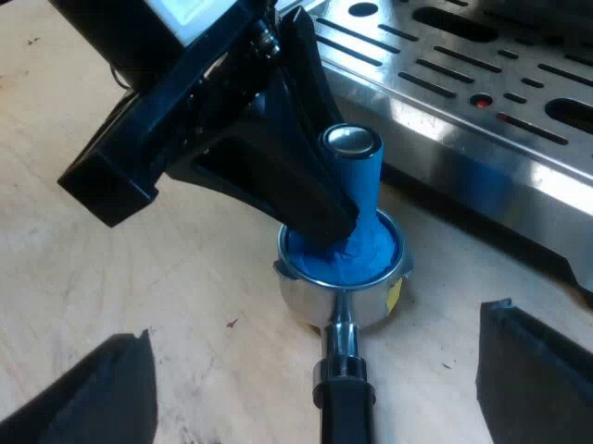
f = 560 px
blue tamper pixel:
(x=360, y=177)
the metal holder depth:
0.237 m
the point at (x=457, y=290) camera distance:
0.279 m
